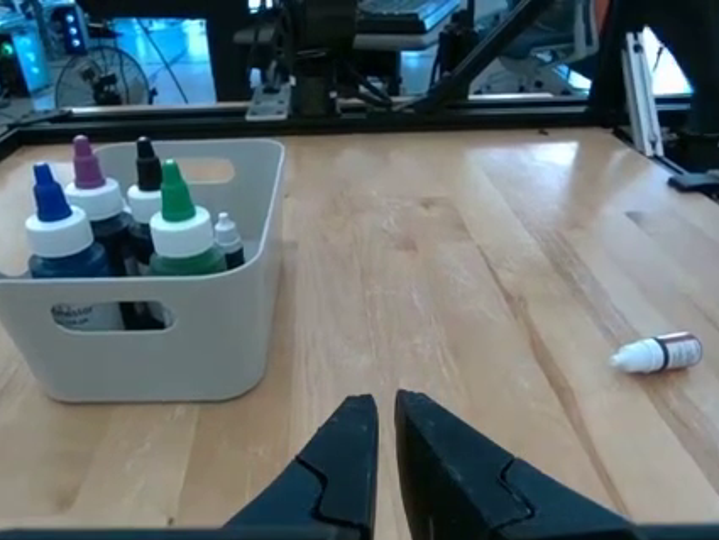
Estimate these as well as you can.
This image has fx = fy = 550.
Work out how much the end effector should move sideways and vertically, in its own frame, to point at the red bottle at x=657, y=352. Right 16.5 centimeters, then down 6.5 centimeters
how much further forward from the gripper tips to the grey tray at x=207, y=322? ~14.2 centimeters
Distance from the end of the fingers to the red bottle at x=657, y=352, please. ~24.6 centimeters
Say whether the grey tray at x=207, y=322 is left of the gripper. Yep
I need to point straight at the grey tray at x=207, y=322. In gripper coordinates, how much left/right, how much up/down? Left 6.7 centimeters, then down 3.7 centimeters
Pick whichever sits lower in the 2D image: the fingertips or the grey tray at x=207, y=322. The fingertips
